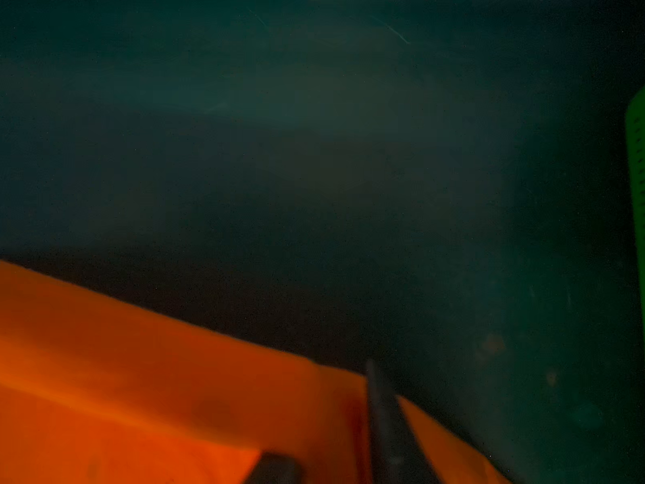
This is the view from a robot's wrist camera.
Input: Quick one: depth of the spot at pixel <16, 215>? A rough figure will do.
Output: 11 inches
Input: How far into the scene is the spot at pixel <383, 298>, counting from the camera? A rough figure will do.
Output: 8 inches
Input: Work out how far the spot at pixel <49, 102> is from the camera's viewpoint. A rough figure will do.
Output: 11 inches
